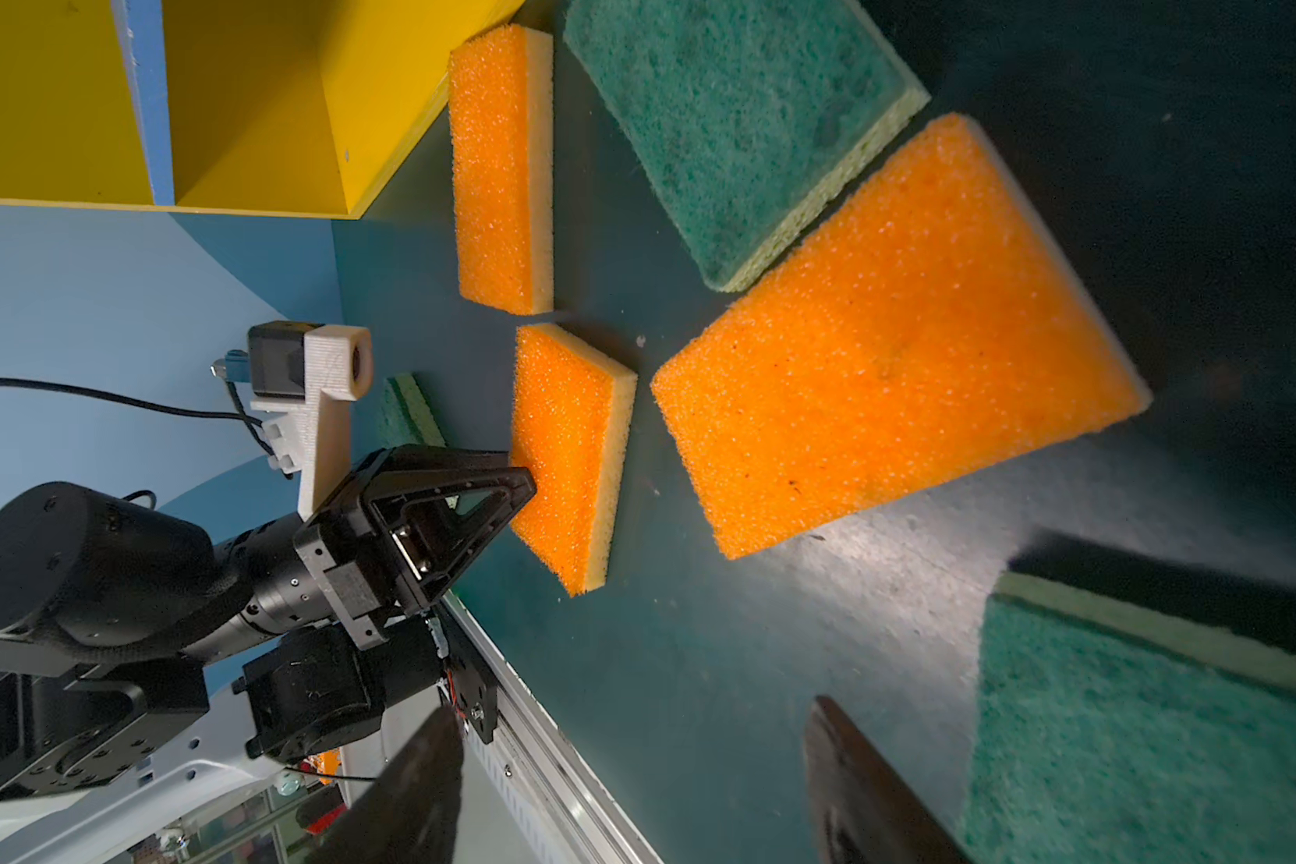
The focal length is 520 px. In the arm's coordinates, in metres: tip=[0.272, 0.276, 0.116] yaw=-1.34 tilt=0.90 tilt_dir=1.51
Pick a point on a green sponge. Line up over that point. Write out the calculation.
Green sponge: pixel (760, 95)
Where the gripper would land: (880, 546)
Gap right in the picture ≈ -0.035 m
Gap up in the picture ≈ 0.119 m
Picture right, in the arm's axes = (cos(yaw), sin(yaw)) = (cos(-1.34), sin(-1.34)) = (0.229, -0.973)
Picture up, in the arm's axes = (-sin(yaw), cos(yaw)) = (0.973, 0.229)
Move = gap right × picture right + gap up × picture up = -0.035 × (0.229, -0.973) + 0.119 × (0.973, 0.229) = (0.108, 0.061) m
Goal = tip + move = (0.272, 0.276) + (0.108, 0.061) = (0.380, 0.337) m
Length of the move = √(0.108² + 0.061²) = 0.124 m
Lined up before the move (within 0.02 m)? 0.124 ≥ 0.02, so no
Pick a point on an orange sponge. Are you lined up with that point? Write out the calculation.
Orange sponge: pixel (922, 352)
Where the gripper would land: (880, 546)
Gap right in the picture ≈ 0.013 m
Gap up in the picture ≈ 0.058 m
Picture right, in the arm's axes = (cos(yaw), sin(yaw)) = (cos(-1.34), sin(-1.34)) = (0.229, -0.973)
Picture up, in the arm's axes = (-sin(yaw), cos(yaw)) = (0.973, 0.229)
Move = gap right × picture right + gap up × picture up = 0.013 × (0.229, -0.973) + 0.058 × (0.973, 0.229) = (0.059, 0.001) m
Goal = tip + move = (0.272, 0.276) + (0.059, 0.001) = (0.331, 0.277) m
Length of the move = √(0.059² + 0.001²) = 0.059 m
Lined up (within 0.02 m)? 0.059 ≥ 0.02, so no
